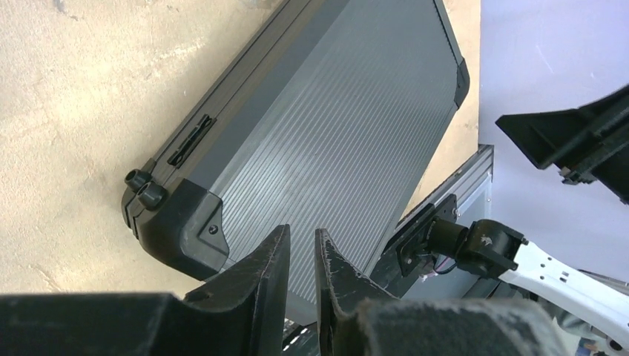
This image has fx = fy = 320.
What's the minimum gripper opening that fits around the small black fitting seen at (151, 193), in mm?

14 millimeters

